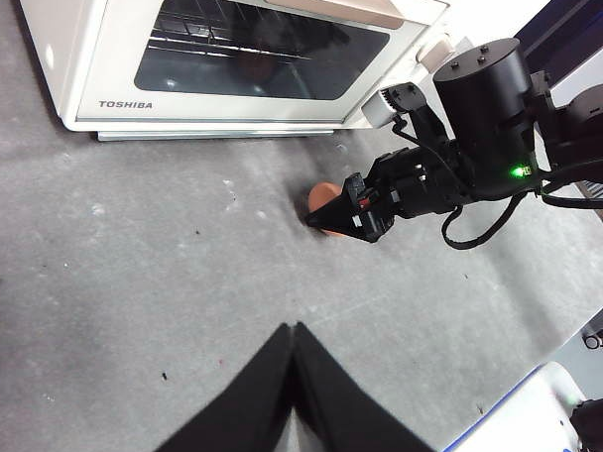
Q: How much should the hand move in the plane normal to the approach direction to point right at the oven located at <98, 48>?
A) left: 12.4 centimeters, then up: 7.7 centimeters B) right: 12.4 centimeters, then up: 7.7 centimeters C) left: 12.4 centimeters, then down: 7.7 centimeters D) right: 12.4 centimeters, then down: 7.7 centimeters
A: A) left: 12.4 centimeters, then up: 7.7 centimeters
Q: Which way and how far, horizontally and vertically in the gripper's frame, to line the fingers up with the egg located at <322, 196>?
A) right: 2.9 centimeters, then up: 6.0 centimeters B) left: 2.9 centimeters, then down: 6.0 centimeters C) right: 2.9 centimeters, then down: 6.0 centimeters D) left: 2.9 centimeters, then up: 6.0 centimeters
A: C) right: 2.9 centimeters, then down: 6.0 centimeters
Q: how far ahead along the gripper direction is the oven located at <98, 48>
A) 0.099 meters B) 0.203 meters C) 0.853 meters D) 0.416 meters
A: B) 0.203 meters
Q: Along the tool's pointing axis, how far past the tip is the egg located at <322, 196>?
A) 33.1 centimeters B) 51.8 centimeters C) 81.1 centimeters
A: A) 33.1 centimeters
